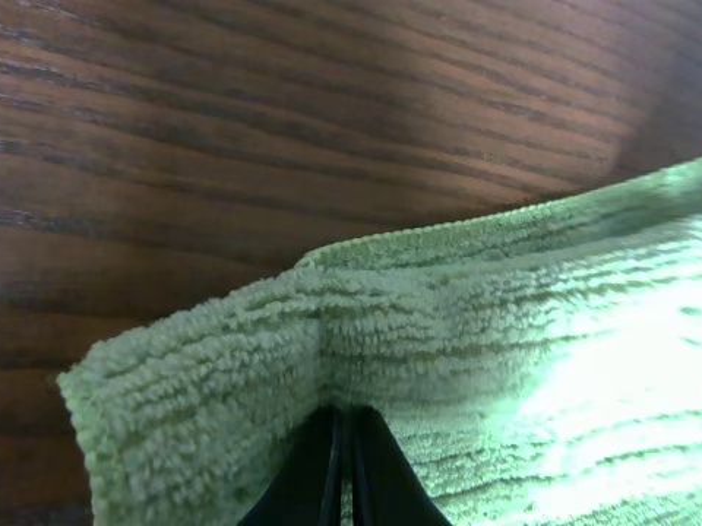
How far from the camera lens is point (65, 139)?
0.077 m

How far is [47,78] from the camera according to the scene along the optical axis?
0.248 feet

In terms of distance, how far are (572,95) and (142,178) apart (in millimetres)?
116

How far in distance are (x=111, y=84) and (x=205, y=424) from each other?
6.0 centimetres

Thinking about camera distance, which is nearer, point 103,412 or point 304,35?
point 103,412

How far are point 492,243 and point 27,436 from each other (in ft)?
0.330

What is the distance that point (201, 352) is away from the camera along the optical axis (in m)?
0.080

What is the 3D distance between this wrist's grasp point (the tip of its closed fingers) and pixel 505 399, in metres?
0.038

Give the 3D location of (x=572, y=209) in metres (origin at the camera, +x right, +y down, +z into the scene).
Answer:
(0.059, -0.014, 0.127)

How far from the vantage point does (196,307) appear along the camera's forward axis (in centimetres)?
8.7

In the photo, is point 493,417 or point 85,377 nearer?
point 85,377

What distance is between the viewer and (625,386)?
12.0cm

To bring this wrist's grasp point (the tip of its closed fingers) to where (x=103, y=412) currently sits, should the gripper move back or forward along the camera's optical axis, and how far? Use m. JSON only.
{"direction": "back", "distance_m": 0.020}

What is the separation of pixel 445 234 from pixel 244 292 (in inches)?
1.93

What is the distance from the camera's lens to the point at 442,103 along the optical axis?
0.370ft

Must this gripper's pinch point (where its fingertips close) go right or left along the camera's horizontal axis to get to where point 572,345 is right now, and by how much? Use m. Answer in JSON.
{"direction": "right", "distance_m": 0.054}

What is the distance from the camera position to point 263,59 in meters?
0.092

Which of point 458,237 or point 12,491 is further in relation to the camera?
point 458,237

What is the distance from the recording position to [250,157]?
3.61 inches

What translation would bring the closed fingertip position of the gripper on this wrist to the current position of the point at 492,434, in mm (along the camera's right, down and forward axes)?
(34, 4, 11)

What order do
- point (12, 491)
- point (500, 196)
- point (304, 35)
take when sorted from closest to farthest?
1. point (12, 491)
2. point (304, 35)
3. point (500, 196)

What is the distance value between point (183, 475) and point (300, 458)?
0.078ft

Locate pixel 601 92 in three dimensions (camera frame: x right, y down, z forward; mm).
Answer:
(74, -50, 140)

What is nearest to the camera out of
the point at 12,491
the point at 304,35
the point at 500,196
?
the point at 12,491

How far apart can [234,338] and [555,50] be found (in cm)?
11.5

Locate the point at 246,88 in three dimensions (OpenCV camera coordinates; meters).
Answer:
(-0.020, -0.034, 0.091)

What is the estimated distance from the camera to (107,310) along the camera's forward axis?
0.081 meters
